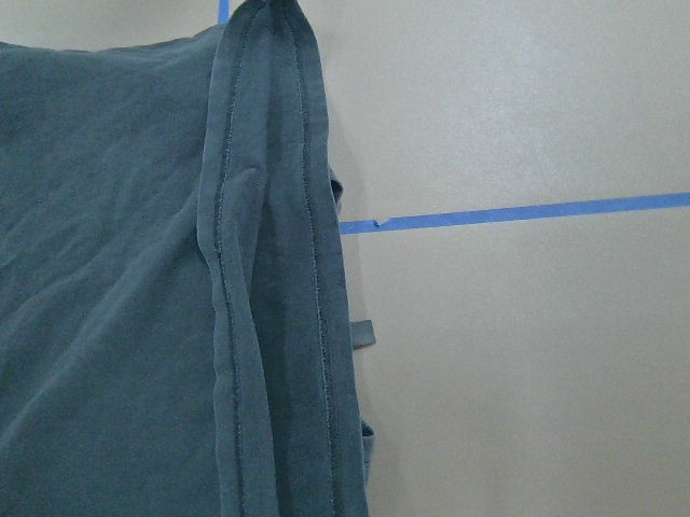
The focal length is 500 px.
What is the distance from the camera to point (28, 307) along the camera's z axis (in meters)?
0.375

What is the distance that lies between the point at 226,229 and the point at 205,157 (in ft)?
0.248

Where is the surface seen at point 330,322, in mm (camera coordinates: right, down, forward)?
(-11, 44, 336)

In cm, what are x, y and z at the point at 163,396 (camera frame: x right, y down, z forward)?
(-12.5, 9.6, 34.0)

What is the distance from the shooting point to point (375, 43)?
42.7cm

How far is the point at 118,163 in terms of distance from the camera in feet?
1.347

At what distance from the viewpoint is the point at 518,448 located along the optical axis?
11.93 inches

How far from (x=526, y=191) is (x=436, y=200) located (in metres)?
0.065

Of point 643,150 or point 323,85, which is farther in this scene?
point 323,85

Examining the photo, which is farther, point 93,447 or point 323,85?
point 323,85

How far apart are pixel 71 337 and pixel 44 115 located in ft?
0.663

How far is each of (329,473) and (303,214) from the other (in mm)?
176

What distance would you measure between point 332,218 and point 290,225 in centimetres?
3.2

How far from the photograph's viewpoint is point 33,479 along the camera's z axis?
331mm

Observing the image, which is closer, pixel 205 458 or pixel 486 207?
pixel 205 458

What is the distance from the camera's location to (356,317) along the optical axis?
34.6 cm

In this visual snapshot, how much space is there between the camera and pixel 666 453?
291 mm

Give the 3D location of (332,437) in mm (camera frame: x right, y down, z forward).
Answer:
(-8, 112, 308)

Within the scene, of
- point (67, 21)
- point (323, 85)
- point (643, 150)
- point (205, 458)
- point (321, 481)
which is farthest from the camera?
point (67, 21)

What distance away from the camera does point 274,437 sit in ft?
1.049

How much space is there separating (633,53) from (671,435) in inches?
11.09

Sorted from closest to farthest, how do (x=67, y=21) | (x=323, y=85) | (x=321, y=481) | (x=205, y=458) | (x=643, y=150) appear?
1. (x=321, y=481)
2. (x=205, y=458)
3. (x=643, y=150)
4. (x=323, y=85)
5. (x=67, y=21)

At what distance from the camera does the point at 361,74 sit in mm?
418
